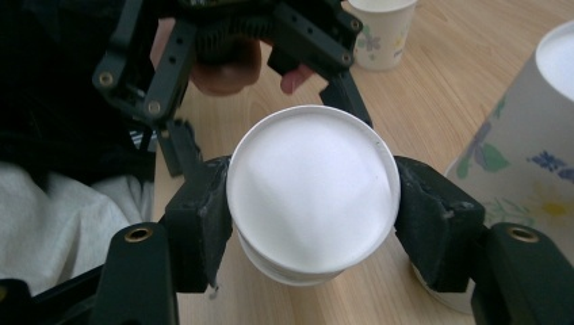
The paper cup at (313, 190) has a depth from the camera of 89 mm.
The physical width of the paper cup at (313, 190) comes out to 51 mm.
